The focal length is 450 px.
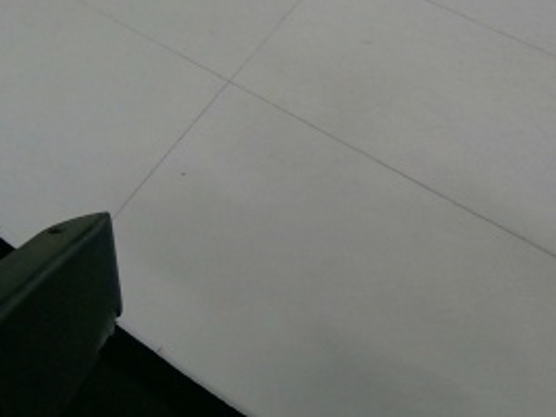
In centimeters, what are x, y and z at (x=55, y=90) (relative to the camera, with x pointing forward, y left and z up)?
(21.0, 10.2, 5.4)

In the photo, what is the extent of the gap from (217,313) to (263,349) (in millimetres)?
21

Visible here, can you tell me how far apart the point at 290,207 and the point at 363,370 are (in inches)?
2.64

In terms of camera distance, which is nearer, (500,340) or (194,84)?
(500,340)

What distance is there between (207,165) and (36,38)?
113 mm

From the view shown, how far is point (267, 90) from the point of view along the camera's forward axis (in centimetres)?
20.5

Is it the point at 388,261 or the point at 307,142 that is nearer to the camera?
the point at 388,261

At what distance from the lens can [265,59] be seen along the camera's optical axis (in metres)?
0.212

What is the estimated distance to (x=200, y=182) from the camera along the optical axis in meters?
0.188

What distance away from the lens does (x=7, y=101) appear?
0.686ft

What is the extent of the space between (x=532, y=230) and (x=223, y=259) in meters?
0.122

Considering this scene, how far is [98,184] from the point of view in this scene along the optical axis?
19.1 cm

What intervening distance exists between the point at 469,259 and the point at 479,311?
0.78 inches

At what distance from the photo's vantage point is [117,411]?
0.515 ft

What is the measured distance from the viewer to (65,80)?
0.212 m

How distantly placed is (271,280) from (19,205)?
0.357 ft

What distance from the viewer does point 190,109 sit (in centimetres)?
20.3

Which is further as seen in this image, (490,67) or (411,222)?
(490,67)

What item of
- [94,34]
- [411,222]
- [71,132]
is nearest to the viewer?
[411,222]

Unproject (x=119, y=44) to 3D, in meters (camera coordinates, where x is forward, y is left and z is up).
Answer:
(0.219, 0.076, 0.078)

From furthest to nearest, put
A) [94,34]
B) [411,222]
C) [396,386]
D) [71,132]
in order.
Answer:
[94,34], [71,132], [411,222], [396,386]

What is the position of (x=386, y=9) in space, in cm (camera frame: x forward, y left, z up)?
(22.0, -5.4, 9.8)

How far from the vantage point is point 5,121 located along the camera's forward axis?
20.5 centimetres
